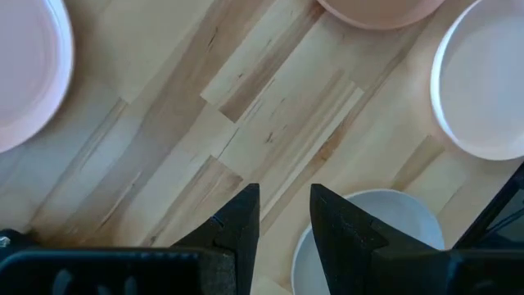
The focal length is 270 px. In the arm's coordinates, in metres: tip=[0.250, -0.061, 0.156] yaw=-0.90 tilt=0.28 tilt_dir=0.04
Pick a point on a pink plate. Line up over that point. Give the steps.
Pink plate: pixel (37, 52)
Going straight down, the gripper lands at: (246, 148)
Error right in the picture ≈ -0.185 m
Error up in the picture ≈ 0.090 m
Picture right, in the arm's axes = (cos(yaw), sin(yaw)) = (cos(-0.90), sin(-0.90)) = (0.622, -0.783)
Picture up, in the arm's axes = (-sin(yaw), cos(yaw)) = (0.783, 0.622)
Move = error right * picture right + error up * picture up = -0.185 * (0.622, -0.783) + 0.090 * (0.783, 0.622) = (-0.045, 0.201) m
Target = tip + move = (0.250, -0.061) + (-0.045, 0.201) = (0.205, 0.140) m
Distance to move = sqrt((-0.045)^2 + 0.201^2) = 0.206 m
Lined up before the move (within 0.02 m)? 0.206 >= 0.02, so no
